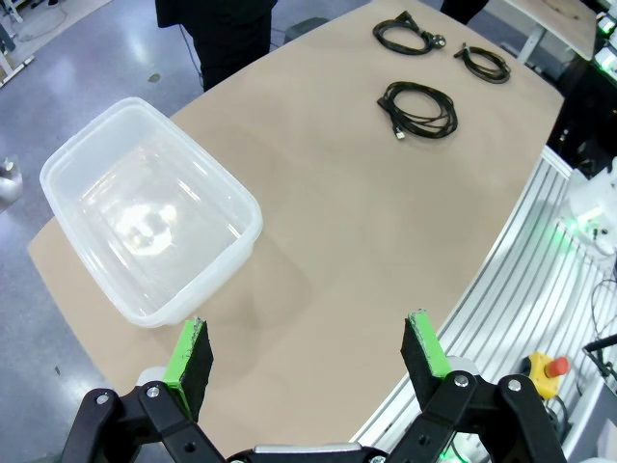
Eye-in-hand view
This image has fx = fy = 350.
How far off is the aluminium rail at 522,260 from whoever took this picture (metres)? approximately 0.694 m
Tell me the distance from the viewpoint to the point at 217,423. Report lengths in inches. approximately 16.0 in
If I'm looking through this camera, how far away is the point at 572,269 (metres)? approximately 0.693 m
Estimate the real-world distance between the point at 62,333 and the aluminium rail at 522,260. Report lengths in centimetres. approximately 171.9 cm
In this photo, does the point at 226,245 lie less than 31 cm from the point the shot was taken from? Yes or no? no
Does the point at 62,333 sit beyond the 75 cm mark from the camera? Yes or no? yes
